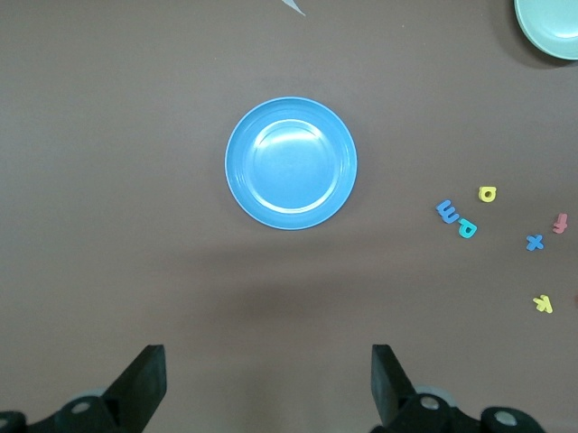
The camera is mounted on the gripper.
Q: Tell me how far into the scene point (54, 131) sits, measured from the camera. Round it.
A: It's 0.53m away.
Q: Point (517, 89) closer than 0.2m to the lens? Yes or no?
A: no
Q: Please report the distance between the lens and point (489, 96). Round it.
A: 0.54m from the camera.
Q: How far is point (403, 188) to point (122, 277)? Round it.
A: They're about 0.48m apart.
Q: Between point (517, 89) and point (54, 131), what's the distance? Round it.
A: Roughly 0.72m in a straight line.
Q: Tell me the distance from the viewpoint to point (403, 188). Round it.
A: That's 0.56m.
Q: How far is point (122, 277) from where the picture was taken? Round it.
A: 0.57m or so.
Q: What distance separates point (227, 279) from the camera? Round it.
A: 0.58m.
